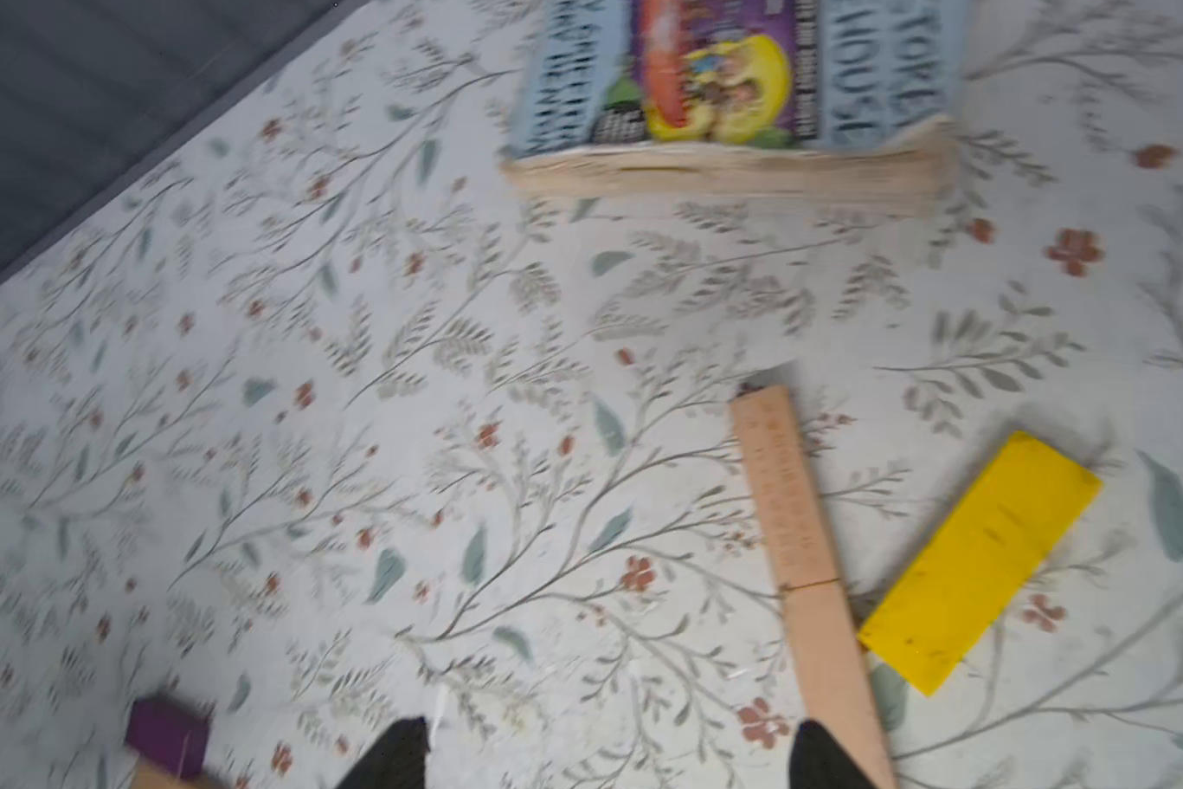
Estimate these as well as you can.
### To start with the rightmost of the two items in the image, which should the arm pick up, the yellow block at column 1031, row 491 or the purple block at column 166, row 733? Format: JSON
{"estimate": "the yellow block"}

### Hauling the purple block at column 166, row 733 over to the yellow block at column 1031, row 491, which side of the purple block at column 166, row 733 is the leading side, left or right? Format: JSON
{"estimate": "right"}

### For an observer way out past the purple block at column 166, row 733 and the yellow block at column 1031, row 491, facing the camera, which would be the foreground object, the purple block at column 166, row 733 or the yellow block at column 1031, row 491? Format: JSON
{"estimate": "the purple block"}

